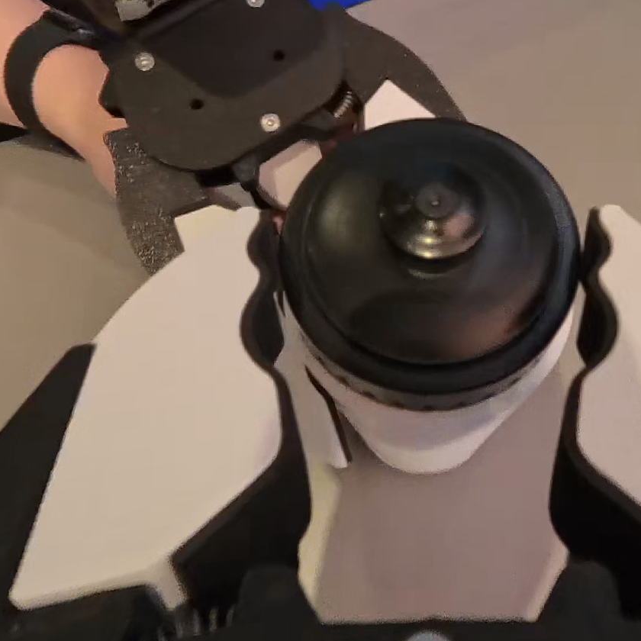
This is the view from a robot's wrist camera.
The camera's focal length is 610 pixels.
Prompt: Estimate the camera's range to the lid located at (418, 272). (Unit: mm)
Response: 120

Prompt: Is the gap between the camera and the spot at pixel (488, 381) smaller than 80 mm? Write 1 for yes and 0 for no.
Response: 0

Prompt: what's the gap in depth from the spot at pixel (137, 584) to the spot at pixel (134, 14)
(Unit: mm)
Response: 118

